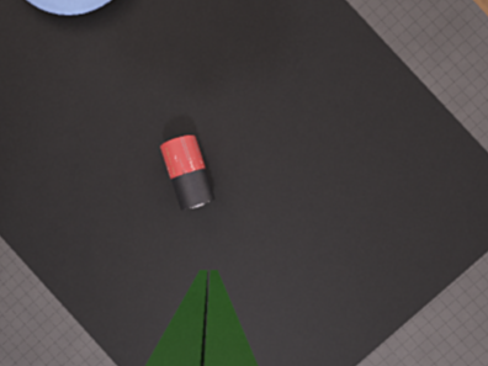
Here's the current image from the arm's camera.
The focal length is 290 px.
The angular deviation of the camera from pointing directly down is 3 degrees.
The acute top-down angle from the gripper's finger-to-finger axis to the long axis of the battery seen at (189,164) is 71 degrees.
